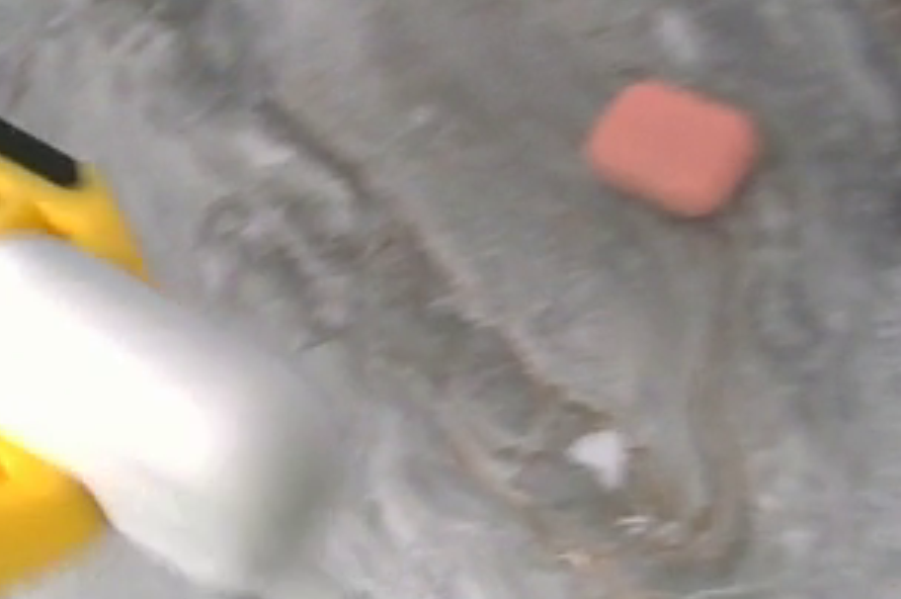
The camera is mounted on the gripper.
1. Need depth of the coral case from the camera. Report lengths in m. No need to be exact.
About 0.43 m.
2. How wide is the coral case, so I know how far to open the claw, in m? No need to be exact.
About 0.06 m.
